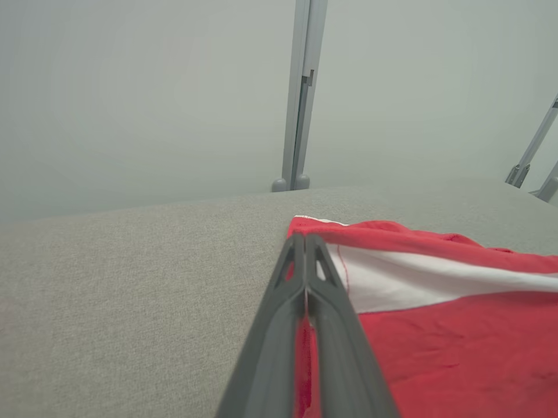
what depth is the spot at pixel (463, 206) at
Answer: Roughly 450 millimetres from the viewpoint.
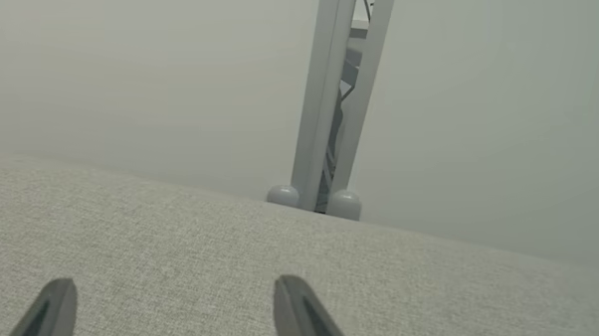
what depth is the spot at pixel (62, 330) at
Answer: Roughly 81 millimetres from the viewpoint.
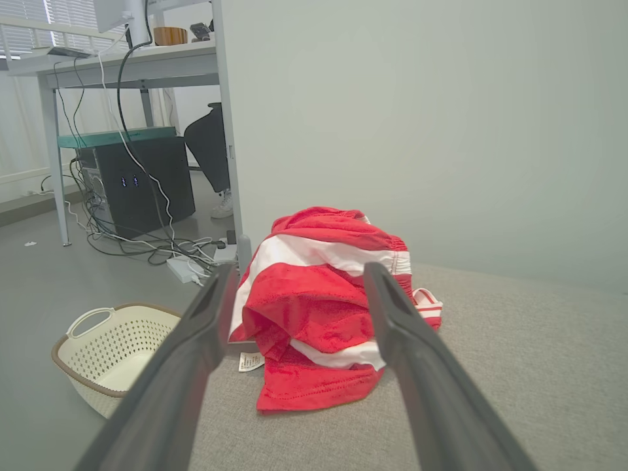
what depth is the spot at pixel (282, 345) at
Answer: Roughly 306 millimetres from the viewpoint.
